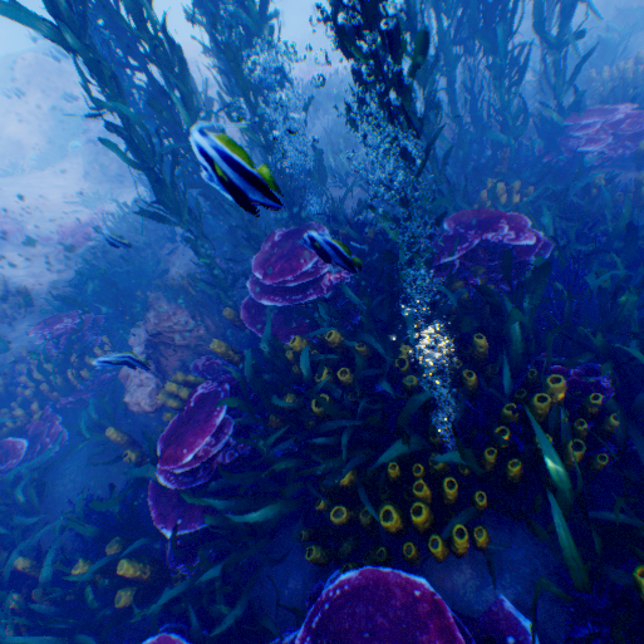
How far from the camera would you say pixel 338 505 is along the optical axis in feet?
11.3

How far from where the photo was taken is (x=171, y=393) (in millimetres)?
5591

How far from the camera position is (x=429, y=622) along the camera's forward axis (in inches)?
96.4

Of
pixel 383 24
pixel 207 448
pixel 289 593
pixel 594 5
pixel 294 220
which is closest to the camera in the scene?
pixel 383 24

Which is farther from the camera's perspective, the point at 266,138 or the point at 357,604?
the point at 266,138

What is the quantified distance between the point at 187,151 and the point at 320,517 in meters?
4.69

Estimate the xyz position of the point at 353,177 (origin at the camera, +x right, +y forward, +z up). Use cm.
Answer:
(75, 961, 343)

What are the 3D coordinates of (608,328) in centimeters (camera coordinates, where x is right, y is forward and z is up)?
(291, 408, -6)

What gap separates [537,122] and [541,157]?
3.75 ft

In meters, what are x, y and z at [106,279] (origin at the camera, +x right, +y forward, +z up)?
(-5.55, 10.35, 1.09)

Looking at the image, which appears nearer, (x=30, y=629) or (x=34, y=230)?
(x=30, y=629)

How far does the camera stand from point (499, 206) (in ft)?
21.2

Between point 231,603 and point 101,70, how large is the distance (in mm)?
5585

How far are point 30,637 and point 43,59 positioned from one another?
93.3 feet

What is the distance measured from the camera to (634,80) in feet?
27.9

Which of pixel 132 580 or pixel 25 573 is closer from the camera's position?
pixel 132 580

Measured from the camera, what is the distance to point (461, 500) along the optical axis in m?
3.40

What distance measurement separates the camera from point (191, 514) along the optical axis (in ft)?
14.0

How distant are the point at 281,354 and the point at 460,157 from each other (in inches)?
226

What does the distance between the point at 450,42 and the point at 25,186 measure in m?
19.0

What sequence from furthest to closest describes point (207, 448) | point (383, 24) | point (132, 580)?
point (132, 580) → point (207, 448) → point (383, 24)

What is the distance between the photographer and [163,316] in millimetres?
6287

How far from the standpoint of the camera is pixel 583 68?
10.8 meters
